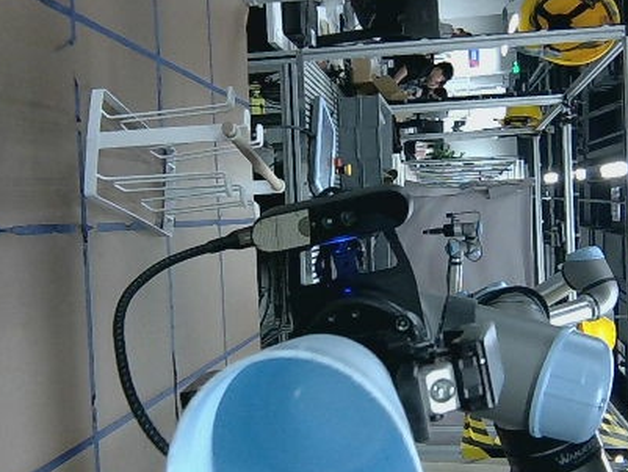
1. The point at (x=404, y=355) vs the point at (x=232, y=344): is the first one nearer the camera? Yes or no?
yes
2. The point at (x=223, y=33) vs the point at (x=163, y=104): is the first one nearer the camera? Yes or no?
no
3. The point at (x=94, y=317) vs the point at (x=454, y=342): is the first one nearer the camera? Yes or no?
no
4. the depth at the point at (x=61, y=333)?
30.7 inches
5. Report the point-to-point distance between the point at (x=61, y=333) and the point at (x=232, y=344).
22.9 inches
